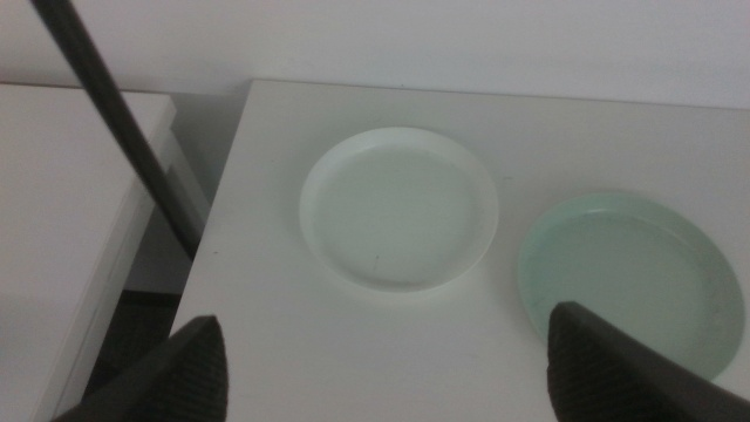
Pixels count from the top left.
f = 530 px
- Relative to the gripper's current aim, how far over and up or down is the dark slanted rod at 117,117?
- left 18.2 centimetres, up 0.0 centimetres
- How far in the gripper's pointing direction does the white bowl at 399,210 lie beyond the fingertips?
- around 39.2 centimetres
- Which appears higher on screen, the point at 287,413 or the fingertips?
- the fingertips
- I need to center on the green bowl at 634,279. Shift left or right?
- right
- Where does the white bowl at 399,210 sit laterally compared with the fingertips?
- right 2.1 centimetres
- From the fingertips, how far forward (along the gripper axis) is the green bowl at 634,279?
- around 33.1 centimetres
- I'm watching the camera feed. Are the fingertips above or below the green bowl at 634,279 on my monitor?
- below
